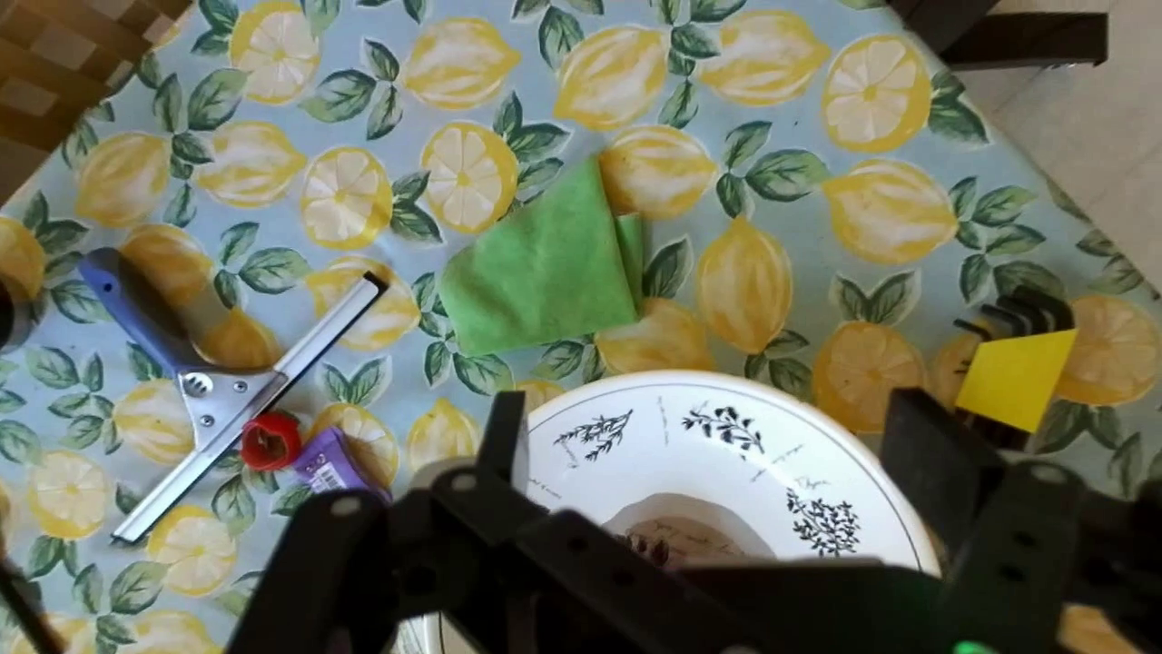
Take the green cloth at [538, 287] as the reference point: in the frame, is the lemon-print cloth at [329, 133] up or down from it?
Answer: up
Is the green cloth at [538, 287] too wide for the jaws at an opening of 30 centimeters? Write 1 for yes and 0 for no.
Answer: 0
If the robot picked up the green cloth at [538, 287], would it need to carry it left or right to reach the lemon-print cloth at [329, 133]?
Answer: left
